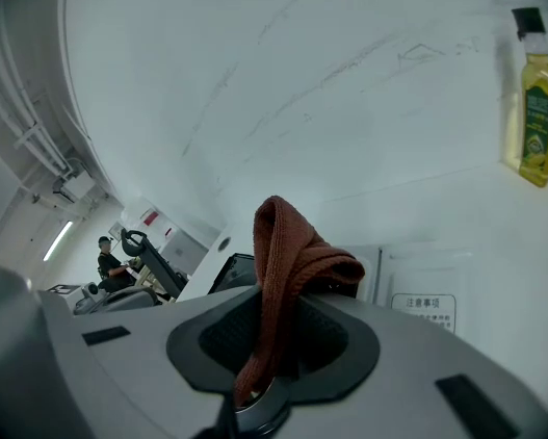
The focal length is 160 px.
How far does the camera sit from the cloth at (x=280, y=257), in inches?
about 3.8 in

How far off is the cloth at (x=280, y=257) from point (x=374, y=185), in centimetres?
about 25.2 cm

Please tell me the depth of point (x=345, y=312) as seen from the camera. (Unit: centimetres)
about 6.6 cm

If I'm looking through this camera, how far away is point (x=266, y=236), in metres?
about 0.111 m

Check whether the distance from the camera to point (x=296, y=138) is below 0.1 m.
no

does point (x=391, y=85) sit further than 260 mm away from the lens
no

